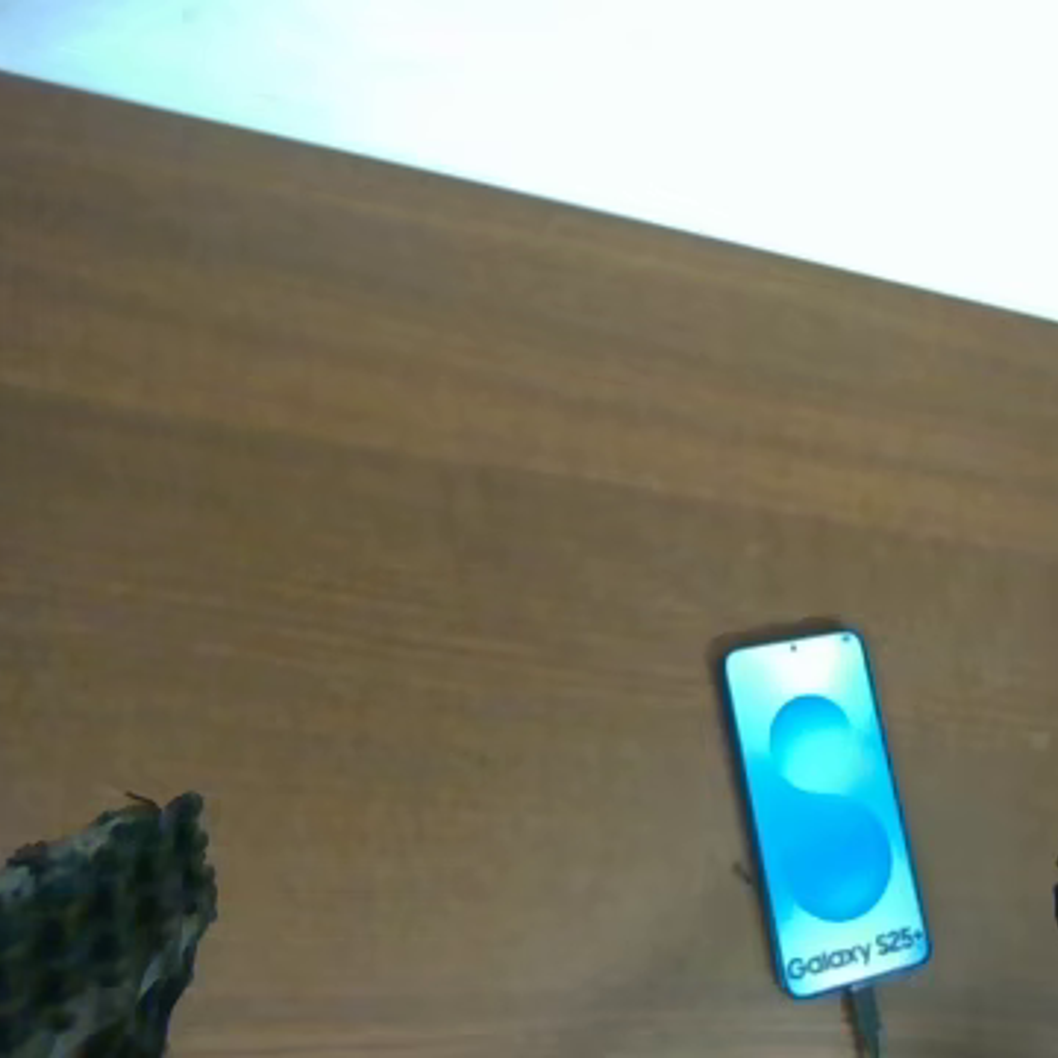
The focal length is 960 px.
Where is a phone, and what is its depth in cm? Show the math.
Pixel: (844, 912)
Edge pixels: (787, 636), (858, 978)
Apparent span = sqrt((858 - 787)^2 + (978 - 636)^2) = 349 px
Actual span: about 15.8 cm
Depth = focal length * actual span / apparent span = 960 * 15.8 / 349 = 43.5 cm
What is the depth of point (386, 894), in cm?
39.2
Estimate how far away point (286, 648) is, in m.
0.41
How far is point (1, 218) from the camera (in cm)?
41.6
